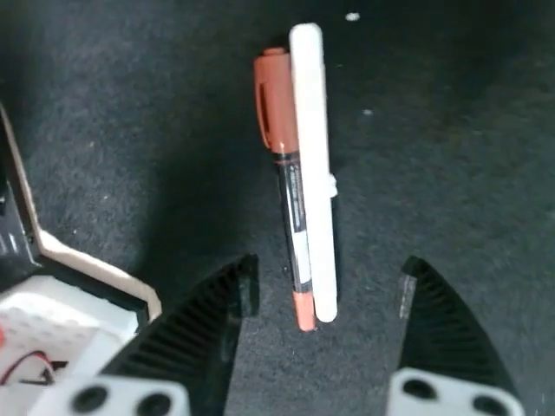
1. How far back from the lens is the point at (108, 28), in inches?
The camera is 6.5 in from the point at (108, 28).
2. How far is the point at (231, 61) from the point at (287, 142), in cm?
It comes to 4.3 cm.
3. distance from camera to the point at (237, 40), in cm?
Somewhere near 16.9 cm.
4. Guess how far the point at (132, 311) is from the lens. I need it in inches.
It's about 8.4 in away.
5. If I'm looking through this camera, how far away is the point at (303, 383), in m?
Approximately 0.256 m.
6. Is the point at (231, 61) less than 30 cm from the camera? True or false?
true
